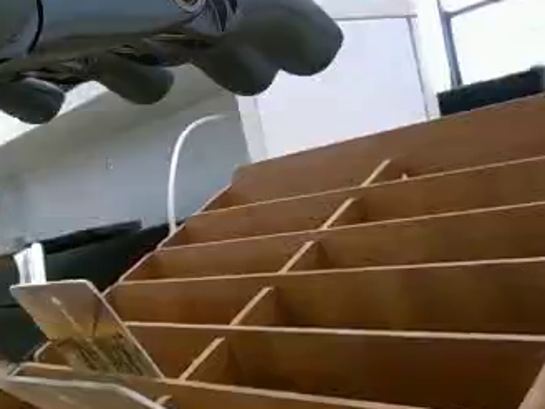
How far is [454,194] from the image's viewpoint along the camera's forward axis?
230 millimetres

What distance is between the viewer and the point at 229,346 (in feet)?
0.670

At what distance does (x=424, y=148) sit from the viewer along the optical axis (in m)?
0.258

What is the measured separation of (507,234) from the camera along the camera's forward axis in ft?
0.651

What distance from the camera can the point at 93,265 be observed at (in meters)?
0.680

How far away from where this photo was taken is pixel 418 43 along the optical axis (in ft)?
2.028
